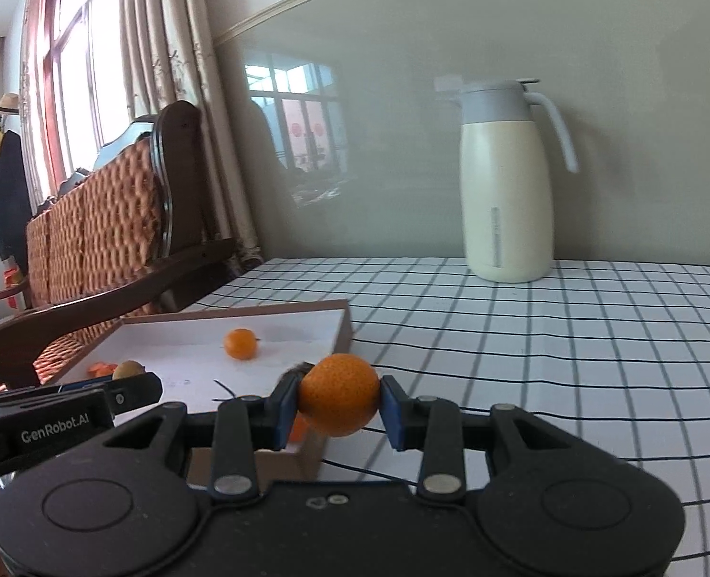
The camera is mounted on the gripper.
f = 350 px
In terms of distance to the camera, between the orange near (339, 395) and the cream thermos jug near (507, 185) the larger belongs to the cream thermos jug.
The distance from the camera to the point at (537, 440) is 7.3 cm.
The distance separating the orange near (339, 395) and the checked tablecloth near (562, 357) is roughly 25.9 cm.
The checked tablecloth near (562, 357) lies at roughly 28.7 cm from the camera.
